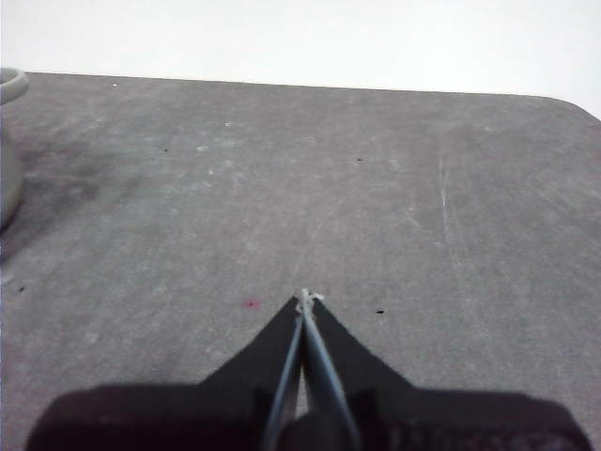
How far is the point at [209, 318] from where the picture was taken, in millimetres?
Approximately 282 millimetres.
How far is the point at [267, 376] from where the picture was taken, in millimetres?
Approximately 82 millimetres.
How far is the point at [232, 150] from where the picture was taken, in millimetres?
Approximately 499 millimetres.
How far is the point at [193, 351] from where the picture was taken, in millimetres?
Approximately 259 millimetres.
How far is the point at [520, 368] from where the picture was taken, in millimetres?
Approximately 259 millimetres.
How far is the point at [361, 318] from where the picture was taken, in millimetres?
Approximately 288 millimetres.
